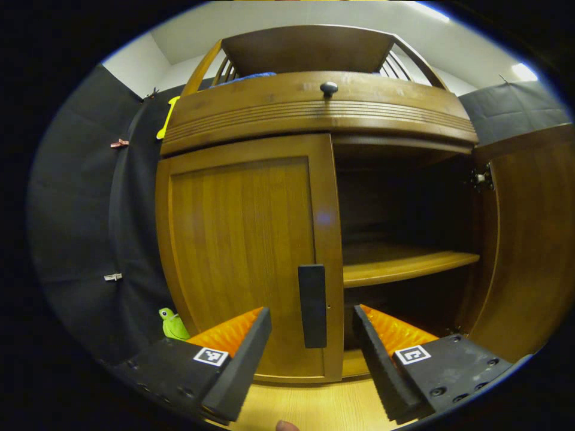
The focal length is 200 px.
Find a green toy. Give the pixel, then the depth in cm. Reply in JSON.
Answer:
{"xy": [173, 325], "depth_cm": 37.1}

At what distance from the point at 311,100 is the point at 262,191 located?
169 millimetres

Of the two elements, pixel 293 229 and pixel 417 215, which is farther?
pixel 417 215

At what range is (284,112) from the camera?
0.774 feet

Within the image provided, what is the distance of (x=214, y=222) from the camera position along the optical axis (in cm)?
24.6

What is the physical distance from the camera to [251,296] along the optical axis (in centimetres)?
24.5

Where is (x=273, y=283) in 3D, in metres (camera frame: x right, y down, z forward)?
(-0.021, 0.102, 0.241)

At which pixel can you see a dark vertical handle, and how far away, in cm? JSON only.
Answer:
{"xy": [312, 305], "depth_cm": 20.0}

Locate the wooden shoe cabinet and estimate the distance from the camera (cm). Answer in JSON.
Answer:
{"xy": [316, 114], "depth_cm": 23.1}

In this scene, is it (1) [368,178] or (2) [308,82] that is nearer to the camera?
(2) [308,82]

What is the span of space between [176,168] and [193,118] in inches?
4.07

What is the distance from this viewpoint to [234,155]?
239mm

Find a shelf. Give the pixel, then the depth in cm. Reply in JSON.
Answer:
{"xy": [406, 266], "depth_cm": 24.7}

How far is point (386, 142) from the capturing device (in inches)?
9.02

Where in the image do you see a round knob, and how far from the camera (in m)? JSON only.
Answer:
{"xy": [329, 88], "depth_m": 0.215}

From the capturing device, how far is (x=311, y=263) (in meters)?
0.23

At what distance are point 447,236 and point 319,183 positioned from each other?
0.33 metres

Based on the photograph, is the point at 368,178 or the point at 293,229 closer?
the point at 293,229

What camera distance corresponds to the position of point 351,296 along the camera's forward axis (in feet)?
1.89

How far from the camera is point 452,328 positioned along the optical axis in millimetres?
225

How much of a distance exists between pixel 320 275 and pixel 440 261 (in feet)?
0.69

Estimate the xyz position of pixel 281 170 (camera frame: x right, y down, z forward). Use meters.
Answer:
(-0.009, -0.065, 0.236)
